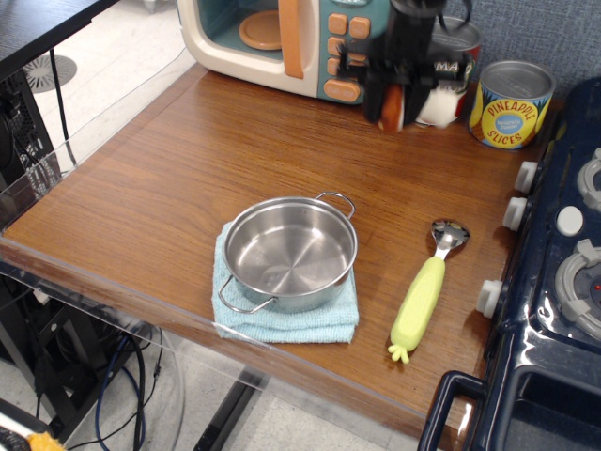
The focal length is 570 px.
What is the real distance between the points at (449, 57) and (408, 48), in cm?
3.5
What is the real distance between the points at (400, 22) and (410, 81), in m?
0.058
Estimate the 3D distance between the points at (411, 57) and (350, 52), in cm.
4.6
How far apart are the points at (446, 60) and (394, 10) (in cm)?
6.2
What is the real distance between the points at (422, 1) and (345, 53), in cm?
7.3
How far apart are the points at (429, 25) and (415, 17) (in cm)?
1.9
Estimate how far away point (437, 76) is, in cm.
44.6
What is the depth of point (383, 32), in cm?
44.7
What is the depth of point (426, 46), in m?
0.418
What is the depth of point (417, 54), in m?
0.423
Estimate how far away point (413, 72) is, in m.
0.447
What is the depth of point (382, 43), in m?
0.438
